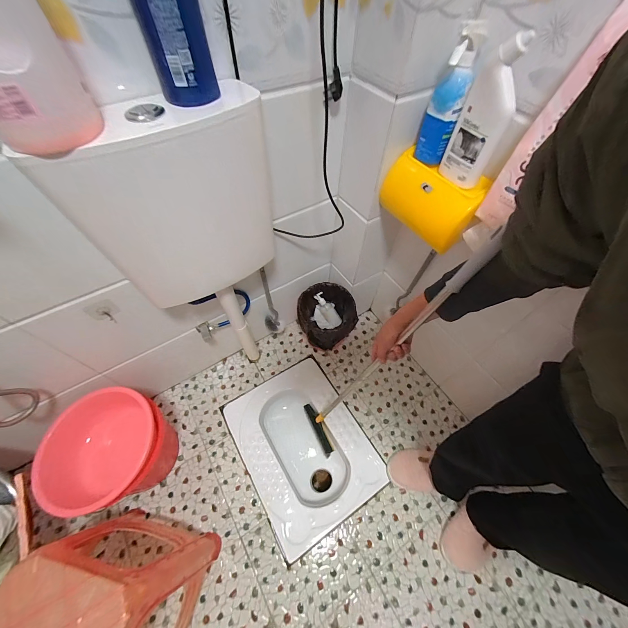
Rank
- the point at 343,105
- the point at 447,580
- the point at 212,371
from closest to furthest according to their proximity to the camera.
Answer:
1. the point at 343,105
2. the point at 447,580
3. the point at 212,371

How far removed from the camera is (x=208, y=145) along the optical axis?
0.455 metres

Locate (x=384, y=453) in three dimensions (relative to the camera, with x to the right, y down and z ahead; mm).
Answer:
(259, 513, 1005)

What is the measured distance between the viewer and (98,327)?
71.2cm

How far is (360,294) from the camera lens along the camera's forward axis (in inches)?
45.66

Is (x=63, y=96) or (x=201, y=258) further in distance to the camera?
(x=201, y=258)

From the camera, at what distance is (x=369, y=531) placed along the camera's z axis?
0.890 m

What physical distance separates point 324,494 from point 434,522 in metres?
0.391

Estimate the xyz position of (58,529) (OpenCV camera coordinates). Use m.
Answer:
(-0.807, 0.680, 0.863)

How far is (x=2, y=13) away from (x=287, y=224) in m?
0.610

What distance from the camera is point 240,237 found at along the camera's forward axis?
665 mm

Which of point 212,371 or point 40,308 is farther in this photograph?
point 212,371

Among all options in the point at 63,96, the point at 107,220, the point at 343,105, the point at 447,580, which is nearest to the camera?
the point at 63,96

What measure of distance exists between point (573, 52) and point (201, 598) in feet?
4.903

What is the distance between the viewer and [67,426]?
754mm

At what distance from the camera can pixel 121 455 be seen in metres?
0.850

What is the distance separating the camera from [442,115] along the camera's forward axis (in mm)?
573

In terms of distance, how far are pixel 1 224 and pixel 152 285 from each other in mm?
243

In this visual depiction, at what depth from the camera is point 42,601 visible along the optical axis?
0.479 metres

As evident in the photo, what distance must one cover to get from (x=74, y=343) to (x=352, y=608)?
1063mm

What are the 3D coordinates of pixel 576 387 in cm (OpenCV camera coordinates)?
(34.0, 9.5, 35.5)

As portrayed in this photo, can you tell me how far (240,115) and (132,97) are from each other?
0.587ft
